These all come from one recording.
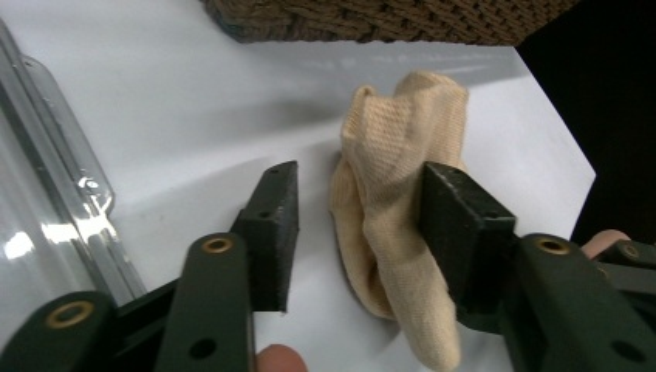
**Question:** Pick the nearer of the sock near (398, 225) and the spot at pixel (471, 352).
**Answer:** The sock near (398, 225), it seems.

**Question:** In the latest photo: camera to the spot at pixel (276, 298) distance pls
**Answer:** About 69 millimeters.

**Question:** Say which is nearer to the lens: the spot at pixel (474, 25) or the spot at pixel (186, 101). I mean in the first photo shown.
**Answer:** The spot at pixel (186, 101).

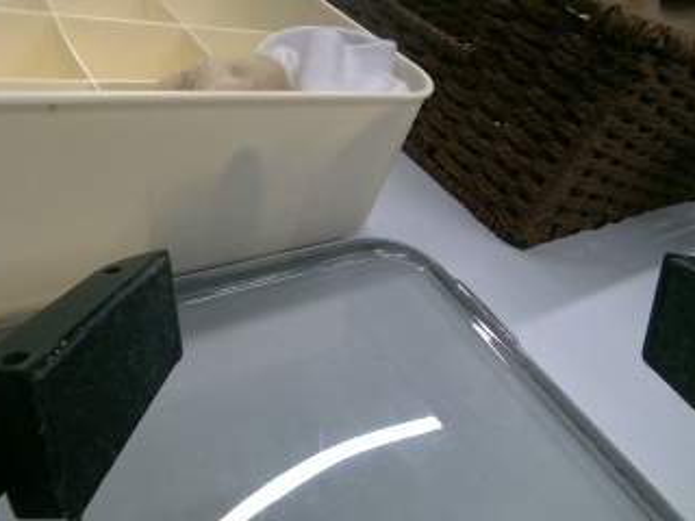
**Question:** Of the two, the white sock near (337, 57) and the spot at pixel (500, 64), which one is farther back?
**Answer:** I think the spot at pixel (500, 64).

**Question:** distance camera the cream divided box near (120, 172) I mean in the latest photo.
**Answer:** Approximately 135 millimeters.

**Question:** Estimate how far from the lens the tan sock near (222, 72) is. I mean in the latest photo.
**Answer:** I'd say 172 millimeters.

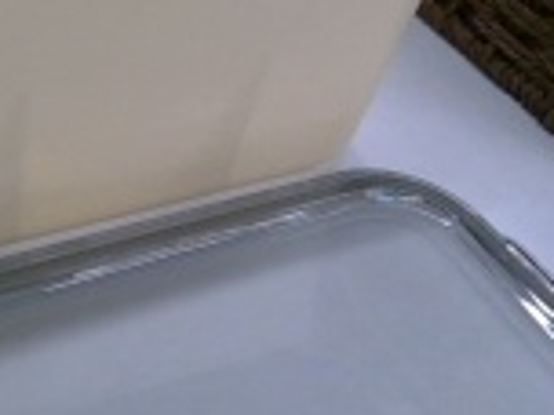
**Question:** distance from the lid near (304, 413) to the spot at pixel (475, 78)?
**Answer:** approx 164 millimeters

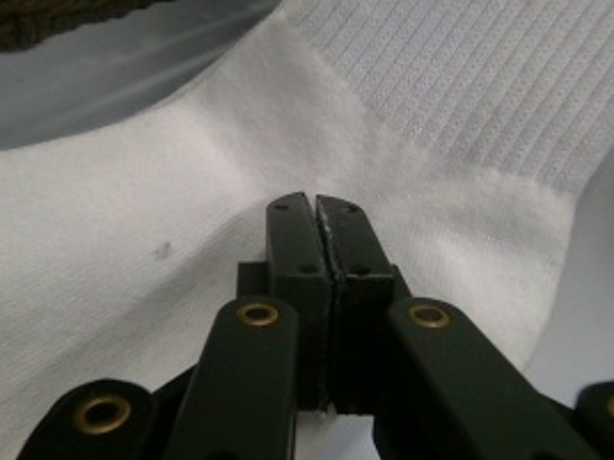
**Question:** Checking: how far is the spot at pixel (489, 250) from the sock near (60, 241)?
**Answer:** ~88 millimeters

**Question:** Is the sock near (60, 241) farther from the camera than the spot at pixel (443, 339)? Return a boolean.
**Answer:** True

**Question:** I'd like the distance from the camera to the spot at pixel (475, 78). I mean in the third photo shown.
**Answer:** Somewhere near 293 millimeters.

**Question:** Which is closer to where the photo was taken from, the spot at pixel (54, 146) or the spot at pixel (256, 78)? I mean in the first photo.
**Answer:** That would be the spot at pixel (54, 146).

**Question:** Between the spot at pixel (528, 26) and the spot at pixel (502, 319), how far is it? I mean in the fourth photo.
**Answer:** About 60 millimeters, straight-line.

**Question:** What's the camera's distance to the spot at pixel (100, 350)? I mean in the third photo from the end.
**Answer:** About 68 millimeters from the camera.

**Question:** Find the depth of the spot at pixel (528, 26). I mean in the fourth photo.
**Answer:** It's 106 millimeters away.

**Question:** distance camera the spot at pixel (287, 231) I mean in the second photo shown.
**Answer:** I'd estimate 196 millimeters.

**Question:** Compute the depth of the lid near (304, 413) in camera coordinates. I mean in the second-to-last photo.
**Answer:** About 172 millimeters from the camera.

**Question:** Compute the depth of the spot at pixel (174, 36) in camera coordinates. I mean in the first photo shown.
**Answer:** Looks like 112 millimeters.

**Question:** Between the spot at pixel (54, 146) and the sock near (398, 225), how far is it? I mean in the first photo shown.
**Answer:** roughly 87 millimeters

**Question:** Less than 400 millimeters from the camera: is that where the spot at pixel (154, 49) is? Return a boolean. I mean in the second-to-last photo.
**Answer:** True

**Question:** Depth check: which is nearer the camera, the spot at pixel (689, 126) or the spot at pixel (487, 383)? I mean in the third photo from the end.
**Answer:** the spot at pixel (487, 383)

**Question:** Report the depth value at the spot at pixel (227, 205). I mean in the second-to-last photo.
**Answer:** That's 210 millimeters.

